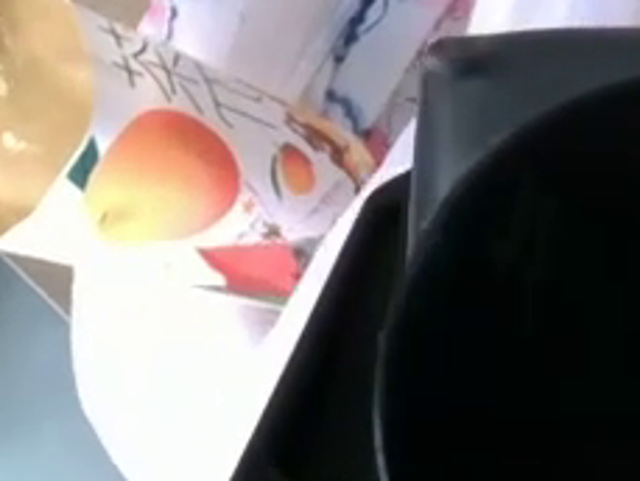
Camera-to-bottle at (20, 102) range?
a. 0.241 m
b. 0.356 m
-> a
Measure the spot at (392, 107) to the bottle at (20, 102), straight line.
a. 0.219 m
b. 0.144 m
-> b
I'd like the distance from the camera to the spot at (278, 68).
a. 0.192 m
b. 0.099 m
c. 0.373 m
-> c
